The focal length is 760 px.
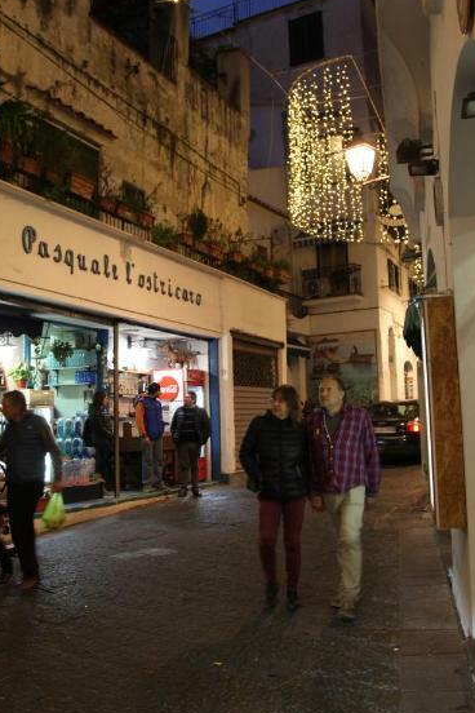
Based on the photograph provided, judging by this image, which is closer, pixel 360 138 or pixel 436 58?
pixel 436 58

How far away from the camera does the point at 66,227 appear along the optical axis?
37.3ft

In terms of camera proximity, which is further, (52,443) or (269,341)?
(269,341)

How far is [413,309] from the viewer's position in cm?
1011

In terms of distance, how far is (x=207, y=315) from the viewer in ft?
52.9

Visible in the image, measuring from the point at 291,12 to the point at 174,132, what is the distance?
16.1 m

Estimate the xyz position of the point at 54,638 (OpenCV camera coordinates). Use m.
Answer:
(-1.30, 1.99, 5.54)

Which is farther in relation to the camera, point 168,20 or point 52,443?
point 168,20

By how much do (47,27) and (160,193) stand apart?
442 cm

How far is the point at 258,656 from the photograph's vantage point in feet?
16.7

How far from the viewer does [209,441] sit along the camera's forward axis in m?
16.6

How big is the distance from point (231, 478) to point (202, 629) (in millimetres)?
10538

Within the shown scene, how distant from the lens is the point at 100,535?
9999mm

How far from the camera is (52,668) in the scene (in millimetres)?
4924

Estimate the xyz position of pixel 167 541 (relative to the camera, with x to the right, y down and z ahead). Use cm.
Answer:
(-86, 223, 939)

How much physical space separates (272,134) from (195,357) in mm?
15416

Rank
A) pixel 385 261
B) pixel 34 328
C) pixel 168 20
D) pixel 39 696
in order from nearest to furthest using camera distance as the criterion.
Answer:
pixel 39 696
pixel 34 328
pixel 168 20
pixel 385 261

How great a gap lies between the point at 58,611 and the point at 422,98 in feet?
21.5

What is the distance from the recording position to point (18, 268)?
402 inches

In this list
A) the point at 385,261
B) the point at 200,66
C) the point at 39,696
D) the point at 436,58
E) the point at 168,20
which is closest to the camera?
the point at 39,696

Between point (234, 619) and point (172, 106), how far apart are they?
13.4 m

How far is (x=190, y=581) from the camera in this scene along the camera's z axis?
7.20 m

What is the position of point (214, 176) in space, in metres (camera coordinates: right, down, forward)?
(-0.57, -4.53, 18.73)
